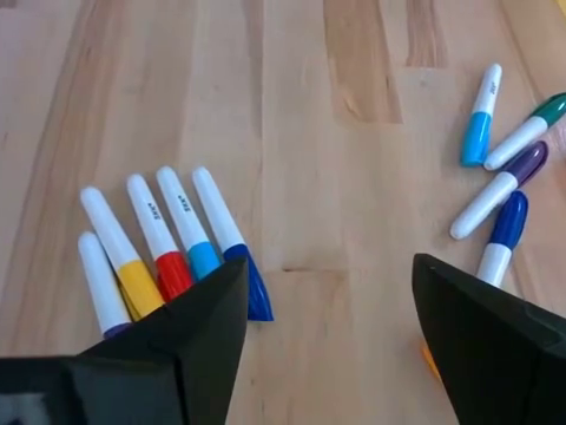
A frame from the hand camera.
Should a rope on the purple-capped marker at pixel (528, 163) be pulled rightwards to centre it in the frame?
Answer: No
Suppose the red marker at pixel (175, 276) and the purple-capped marker at pixel (528, 163) trade spots. Would the red marker at pixel (175, 276) then be the one farther left in the image?
Answer: No
Reading the photo right to left like a line of Arabic text, do you come to the red marker at pixel (175, 276) before or after the photo's centre?
Answer: After
